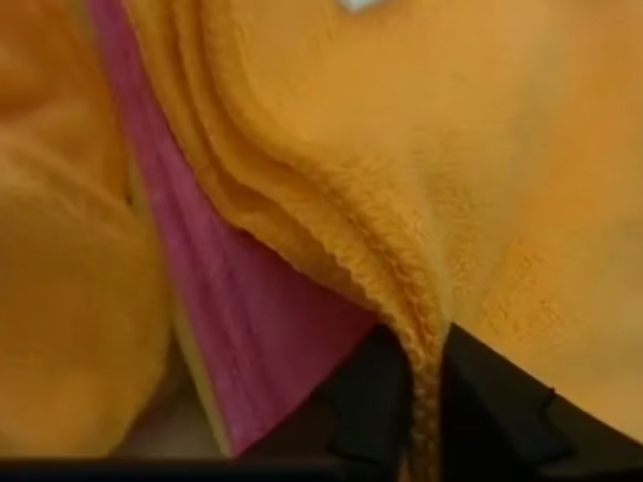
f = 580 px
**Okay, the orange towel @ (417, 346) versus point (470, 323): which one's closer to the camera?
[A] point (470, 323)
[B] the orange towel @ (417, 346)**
B

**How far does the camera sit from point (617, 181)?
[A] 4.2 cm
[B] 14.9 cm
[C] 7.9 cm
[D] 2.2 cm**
B

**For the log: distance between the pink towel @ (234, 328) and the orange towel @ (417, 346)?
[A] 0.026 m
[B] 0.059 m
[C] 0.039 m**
C

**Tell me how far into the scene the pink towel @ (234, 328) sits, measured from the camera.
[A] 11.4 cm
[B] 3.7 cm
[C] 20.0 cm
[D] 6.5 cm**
A

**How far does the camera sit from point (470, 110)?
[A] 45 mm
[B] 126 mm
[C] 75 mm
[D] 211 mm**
B

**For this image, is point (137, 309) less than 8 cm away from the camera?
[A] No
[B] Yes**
A

